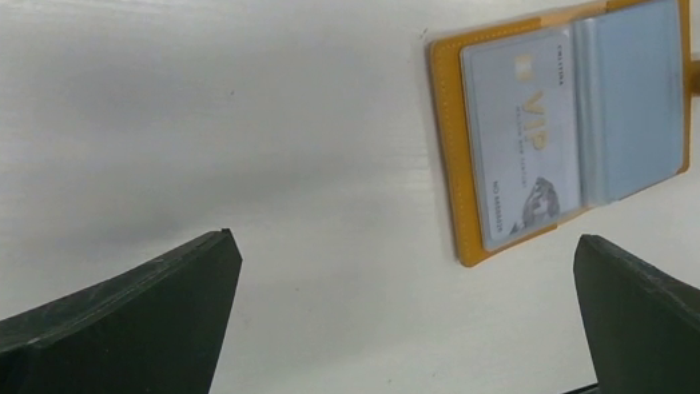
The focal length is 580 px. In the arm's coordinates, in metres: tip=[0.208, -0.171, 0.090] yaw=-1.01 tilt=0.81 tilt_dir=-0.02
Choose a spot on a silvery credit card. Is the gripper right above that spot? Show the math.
Silvery credit card: pixel (518, 70)
Where the gripper would land: (303, 176)
Error right in the picture: about 0.095 m
Error up in the picture: about 0.038 m
Picture right, in the arm's axes = (cos(yaw), sin(yaw)) = (cos(-1.01), sin(-1.01)) = (0.532, -0.847)
Picture up, in the arm's axes = (-sin(yaw), cos(yaw)) = (0.847, 0.532)
Move = error right * picture right + error up * picture up = 0.095 * (0.532, -0.847) + 0.038 * (0.847, 0.532) = (0.083, -0.060) m
Goal = tip + move = (0.208, -0.171) + (0.083, -0.060) = (0.291, -0.231) m
Distance to move = sqrt(0.083^2 + (-0.060)^2) = 0.102 m
Lined up (within 0.02 m)? 0.102 >= 0.02, so no
